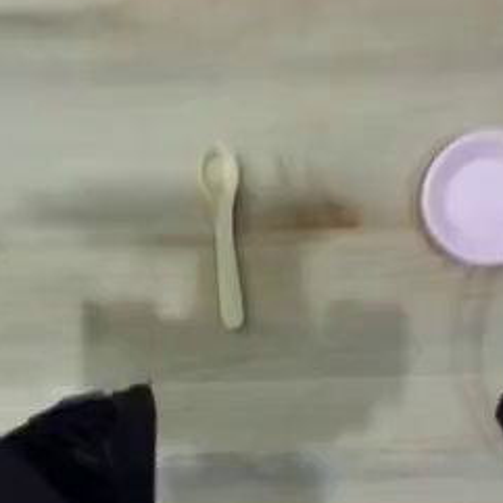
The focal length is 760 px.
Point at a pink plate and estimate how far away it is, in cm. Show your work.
Location: (489, 184)
Endpoints: (489, 130), (489, 264)
Size in pixels = 264 - 130 = 134 px
Actual size: about 7.8 cm
Depth = focal length * actual size / size in pixels = 760 * 7.8 / 134 = 44.2 cm
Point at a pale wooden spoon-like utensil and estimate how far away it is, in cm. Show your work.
Location: (220, 168)
Endpoints: (218, 144), (226, 326)
Size in pixels = sqrt((226 - 218)^2 + (326 - 144)^2) = 182 px
Actual size: about 11.0 cm
Depth = focal length * actual size / size in pixels = 760 * 11.0 / 182 = 45.9 cm
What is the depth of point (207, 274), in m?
0.47
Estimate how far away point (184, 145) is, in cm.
46.1
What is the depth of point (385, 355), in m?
0.47
